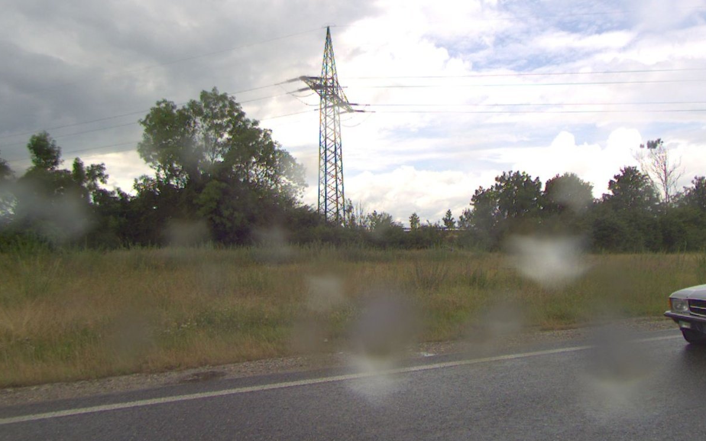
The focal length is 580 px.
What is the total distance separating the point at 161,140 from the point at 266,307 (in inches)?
1503

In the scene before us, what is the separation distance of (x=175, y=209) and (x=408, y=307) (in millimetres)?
39409

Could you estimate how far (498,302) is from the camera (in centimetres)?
1198

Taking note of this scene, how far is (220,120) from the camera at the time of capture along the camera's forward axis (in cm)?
4535

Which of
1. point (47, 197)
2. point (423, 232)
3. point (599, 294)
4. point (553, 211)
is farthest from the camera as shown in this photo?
point (553, 211)

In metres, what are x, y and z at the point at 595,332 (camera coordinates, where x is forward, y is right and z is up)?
(8.72, 3.58, -1.59)

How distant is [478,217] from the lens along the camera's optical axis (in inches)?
3168

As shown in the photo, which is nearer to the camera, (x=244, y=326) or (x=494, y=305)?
(x=244, y=326)

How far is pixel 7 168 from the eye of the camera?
46.8 meters

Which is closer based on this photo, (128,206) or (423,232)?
(128,206)

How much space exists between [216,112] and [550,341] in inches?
1596

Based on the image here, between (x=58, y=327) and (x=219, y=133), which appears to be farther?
(x=219, y=133)

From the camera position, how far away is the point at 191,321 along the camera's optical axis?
28.0 ft

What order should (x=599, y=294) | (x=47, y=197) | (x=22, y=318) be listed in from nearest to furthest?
(x=22, y=318)
(x=599, y=294)
(x=47, y=197)

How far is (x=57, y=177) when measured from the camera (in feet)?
130

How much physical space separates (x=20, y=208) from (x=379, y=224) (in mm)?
34187

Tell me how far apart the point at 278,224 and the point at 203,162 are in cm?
1341

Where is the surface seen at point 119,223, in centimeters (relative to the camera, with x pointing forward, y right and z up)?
(4877, -1983, -23)

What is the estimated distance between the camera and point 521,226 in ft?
257

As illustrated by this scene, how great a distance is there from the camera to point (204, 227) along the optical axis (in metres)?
43.2

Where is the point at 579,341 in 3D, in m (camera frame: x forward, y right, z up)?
(8.04, 3.08, -1.58)

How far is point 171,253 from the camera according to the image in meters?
28.0

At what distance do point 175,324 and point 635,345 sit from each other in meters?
6.70
